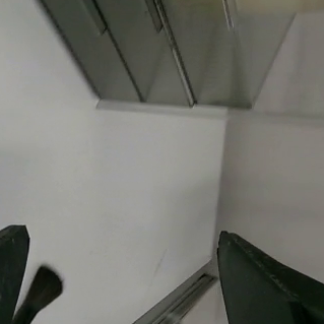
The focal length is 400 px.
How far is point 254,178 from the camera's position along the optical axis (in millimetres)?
797

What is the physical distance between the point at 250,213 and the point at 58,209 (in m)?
0.516

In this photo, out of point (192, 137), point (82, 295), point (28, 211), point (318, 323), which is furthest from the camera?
point (192, 137)

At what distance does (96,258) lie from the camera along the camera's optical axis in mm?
438

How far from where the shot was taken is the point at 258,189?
79.4 centimetres

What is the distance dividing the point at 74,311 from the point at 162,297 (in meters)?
0.228

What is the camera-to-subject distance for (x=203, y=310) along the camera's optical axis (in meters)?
0.785

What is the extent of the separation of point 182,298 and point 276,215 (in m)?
0.247

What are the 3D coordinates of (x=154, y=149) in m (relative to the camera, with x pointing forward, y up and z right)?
(0.531, 0.015, -0.010)

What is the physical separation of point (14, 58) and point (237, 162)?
571mm

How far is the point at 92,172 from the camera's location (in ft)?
1.366

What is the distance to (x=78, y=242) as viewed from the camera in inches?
16.06

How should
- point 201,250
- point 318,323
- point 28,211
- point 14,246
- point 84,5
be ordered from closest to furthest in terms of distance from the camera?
point 318,323 → point 14,246 → point 84,5 → point 28,211 → point 201,250

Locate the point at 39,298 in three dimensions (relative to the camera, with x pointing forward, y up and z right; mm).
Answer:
(350, -125, -113)

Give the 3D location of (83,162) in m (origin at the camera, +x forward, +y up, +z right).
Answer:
(0.401, 0.000, -0.079)

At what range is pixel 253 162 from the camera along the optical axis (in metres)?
0.794

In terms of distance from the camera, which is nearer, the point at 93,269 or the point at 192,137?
the point at 93,269

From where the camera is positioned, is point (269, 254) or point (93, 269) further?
point (269, 254)

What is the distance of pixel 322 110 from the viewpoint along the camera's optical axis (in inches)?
28.77

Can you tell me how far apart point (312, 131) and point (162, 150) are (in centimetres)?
33.4

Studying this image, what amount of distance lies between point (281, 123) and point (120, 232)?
0.425 metres

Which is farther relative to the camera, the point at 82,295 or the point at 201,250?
the point at 201,250

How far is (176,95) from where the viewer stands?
1.171 feet
